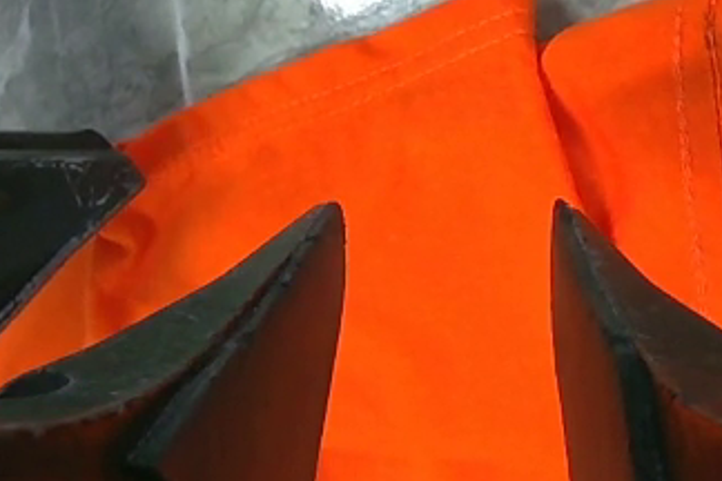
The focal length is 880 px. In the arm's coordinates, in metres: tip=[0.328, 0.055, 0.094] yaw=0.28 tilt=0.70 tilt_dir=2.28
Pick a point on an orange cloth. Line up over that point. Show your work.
Orange cloth: pixel (687, 114)
Going straight down, the gripper lands at: (536, 143)
Gap right in the picture ≈ 0.034 m
Gap up in the picture ≈ 0.011 m
Picture right, in the arm's axes = (cos(yaw), sin(yaw)) = (cos(0.28), sin(0.28)) = (0.961, 0.276)
Picture up, in the arm's axes = (-sin(yaw), cos(yaw)) = (-0.276, 0.961)
Move = gap right × picture right + gap up × picture up = 0.034 × (0.961, 0.276) + 0.011 × (-0.276, 0.961) = (0.030, 0.020) m
Goal = tip + move = (0.328, 0.055) + (0.030, 0.020) = (0.358, 0.075) m
Length of the move = √(0.030² + 0.020²) = 0.036 m
Already lined up (within 0.02 m)? 0.036 ≥ 0.02, so no
